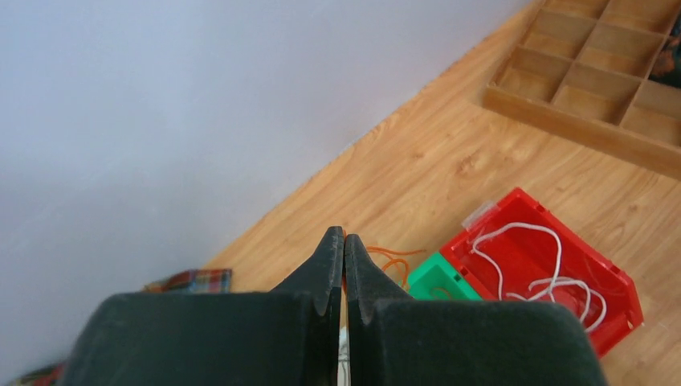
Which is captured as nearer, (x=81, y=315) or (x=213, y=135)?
(x=213, y=135)

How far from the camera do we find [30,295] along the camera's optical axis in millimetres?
366

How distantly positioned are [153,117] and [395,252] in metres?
0.323

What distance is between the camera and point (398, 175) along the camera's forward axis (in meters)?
0.517

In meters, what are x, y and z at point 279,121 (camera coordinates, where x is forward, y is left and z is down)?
(0.423, 0.082, -0.092)

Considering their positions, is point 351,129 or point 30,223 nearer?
point 30,223

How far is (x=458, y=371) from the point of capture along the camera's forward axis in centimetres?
3.0

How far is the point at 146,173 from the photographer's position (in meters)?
0.356

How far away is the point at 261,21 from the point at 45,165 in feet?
0.739

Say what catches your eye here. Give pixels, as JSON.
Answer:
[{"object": "orange cable", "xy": [393, 260]}]

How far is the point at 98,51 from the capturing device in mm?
259

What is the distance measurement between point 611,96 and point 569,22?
0.452ft

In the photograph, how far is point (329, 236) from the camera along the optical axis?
0.135 meters

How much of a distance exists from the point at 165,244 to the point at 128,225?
0.063 metres

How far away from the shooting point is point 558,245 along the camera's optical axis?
0.365 meters

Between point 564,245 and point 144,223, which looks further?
point 144,223

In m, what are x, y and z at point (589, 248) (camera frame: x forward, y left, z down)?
(0.351, -0.248, 0.053)

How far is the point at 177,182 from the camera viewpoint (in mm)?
389
